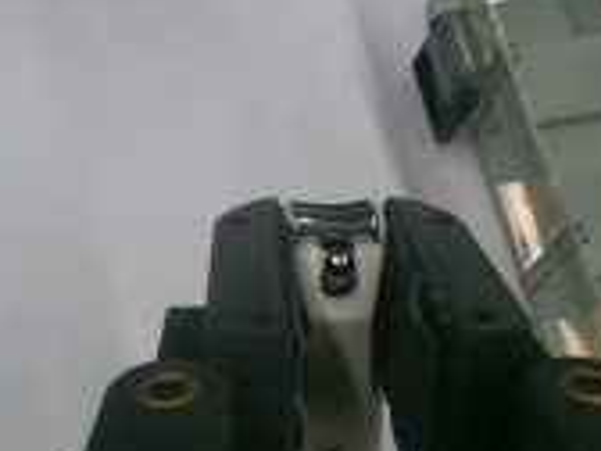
the depth at pixel (541, 381)? (Unit: inches) Format: JSON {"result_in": 2.8}
Camera-to-pixel (552, 195) range? (Unit: inches) Format: JSON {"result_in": 7.0}
What's the distance to the nail clipper located at (330, 377) from the camera position? (Unit: inches) Format: JSON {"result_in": 3.8}
In this picture, how far from the camera is pixel (330, 170)? (Unit: inches) Format: JSON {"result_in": 8.8}
